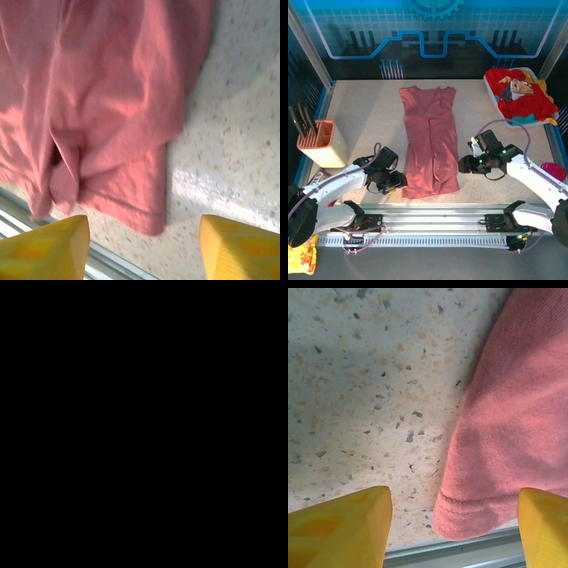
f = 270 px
(1) Along the viewing direction, how far away is the metal rail @ (x=457, y=549), in inches? Leave out the unit.
Solution: 6.2
(2) Gripper pointing at the metal rail @ (x=457, y=549) with under 1 inch of offset from its axis? Return a boolean.
Solution: False
